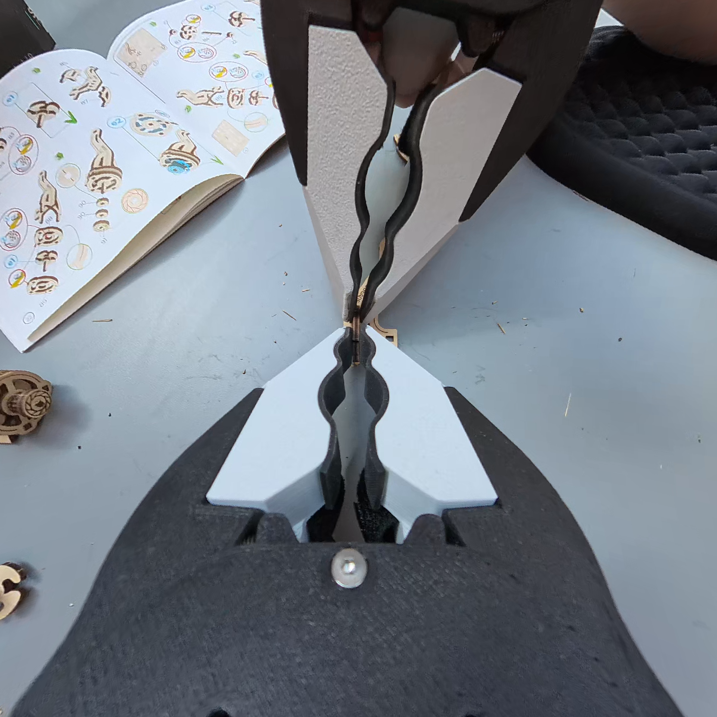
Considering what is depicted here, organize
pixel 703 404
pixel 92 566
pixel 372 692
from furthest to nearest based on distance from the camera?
pixel 703 404, pixel 92 566, pixel 372 692

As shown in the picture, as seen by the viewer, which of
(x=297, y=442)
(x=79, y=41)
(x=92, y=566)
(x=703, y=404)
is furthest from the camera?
(x=79, y=41)

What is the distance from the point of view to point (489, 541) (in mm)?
57

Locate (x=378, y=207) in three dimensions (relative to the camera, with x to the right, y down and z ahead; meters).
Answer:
(0.012, -0.092, 0.183)

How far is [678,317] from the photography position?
16.8cm

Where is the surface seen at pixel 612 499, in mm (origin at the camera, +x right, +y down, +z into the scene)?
(121, 67, 144)

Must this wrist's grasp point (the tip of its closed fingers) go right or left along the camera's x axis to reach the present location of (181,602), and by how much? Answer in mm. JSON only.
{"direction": "left", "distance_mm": 27}

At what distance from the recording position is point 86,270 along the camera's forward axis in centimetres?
16.0

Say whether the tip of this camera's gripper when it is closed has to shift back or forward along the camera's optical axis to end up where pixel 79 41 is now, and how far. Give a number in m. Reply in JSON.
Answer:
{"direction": "forward", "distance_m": 0.058}

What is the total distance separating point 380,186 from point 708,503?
237 millimetres

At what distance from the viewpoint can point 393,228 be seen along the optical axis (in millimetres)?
119

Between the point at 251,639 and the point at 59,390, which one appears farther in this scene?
the point at 59,390

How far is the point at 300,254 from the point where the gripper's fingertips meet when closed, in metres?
0.061

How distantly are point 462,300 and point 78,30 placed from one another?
32.8 cm

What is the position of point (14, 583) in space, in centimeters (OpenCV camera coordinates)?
(-14.5, 9.5, 12.7)

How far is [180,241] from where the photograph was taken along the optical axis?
17.5cm

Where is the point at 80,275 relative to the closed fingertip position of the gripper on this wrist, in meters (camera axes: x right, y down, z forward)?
(-0.147, -0.030, 0.007)

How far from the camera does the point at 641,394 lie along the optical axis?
157 millimetres

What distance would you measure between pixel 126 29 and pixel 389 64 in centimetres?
22.8

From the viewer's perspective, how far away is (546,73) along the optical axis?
0.088 metres

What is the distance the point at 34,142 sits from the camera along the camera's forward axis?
0.173 metres

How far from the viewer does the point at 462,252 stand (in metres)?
0.176

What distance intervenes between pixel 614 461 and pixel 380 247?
0.539 feet

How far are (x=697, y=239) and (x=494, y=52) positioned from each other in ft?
0.588

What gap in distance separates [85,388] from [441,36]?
212 mm
